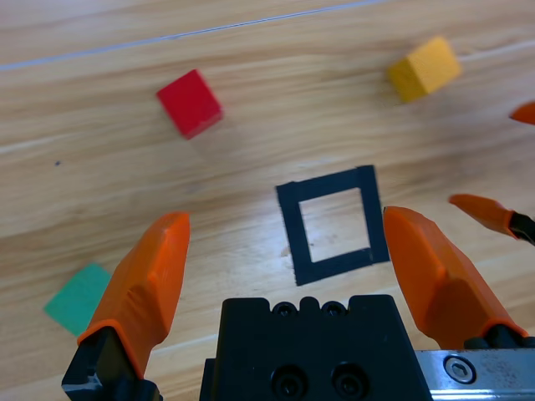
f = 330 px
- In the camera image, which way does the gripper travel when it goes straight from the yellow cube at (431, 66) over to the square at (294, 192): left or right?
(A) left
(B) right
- A
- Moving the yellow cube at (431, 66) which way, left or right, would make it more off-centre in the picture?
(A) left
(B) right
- B
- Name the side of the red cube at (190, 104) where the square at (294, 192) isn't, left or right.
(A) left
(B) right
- A
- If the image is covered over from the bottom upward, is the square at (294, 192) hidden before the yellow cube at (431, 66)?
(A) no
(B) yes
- B
